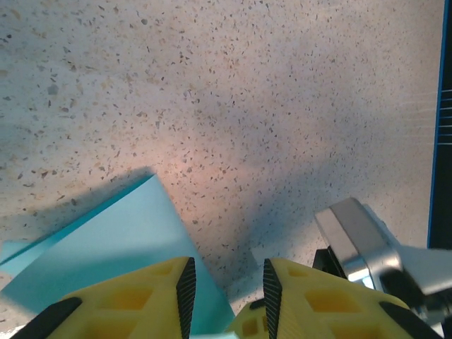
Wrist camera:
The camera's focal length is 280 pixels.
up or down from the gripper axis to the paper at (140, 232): down
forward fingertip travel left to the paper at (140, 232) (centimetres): 6
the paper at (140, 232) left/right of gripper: left
